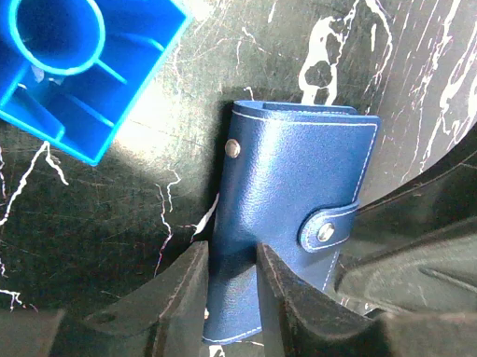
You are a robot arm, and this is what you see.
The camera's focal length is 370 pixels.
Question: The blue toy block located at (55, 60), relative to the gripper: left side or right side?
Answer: Left for the blue toy block located at (55, 60).

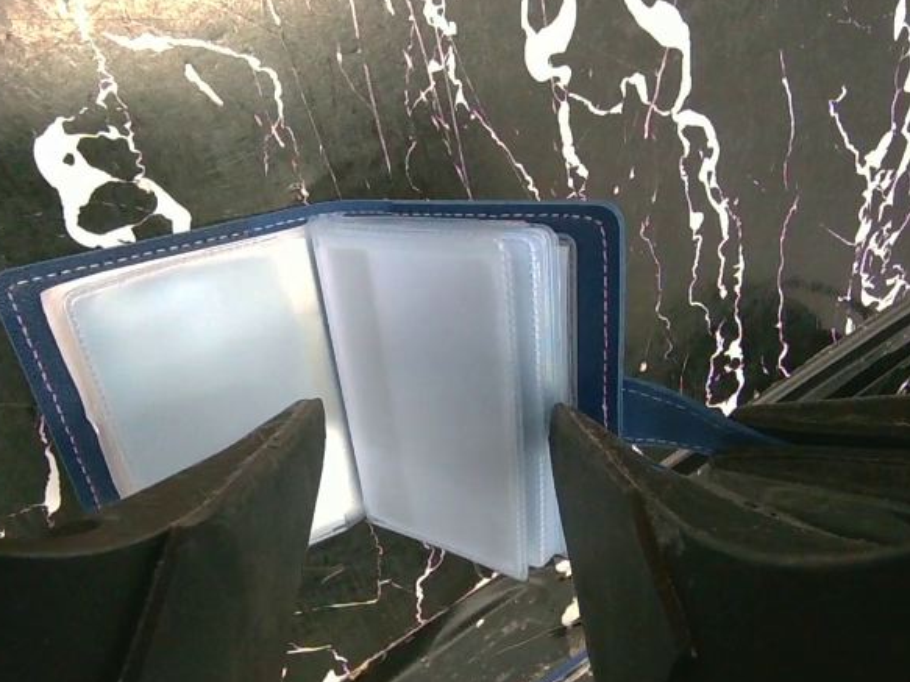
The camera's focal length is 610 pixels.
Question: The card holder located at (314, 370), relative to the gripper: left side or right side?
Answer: Left for the card holder located at (314, 370).

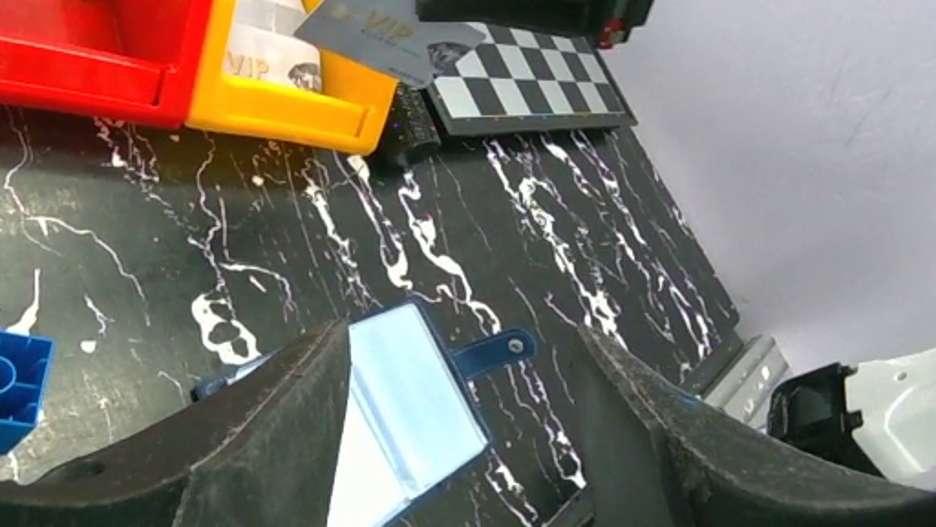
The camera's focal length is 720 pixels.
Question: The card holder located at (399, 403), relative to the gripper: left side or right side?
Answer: Left for the card holder located at (399, 403).

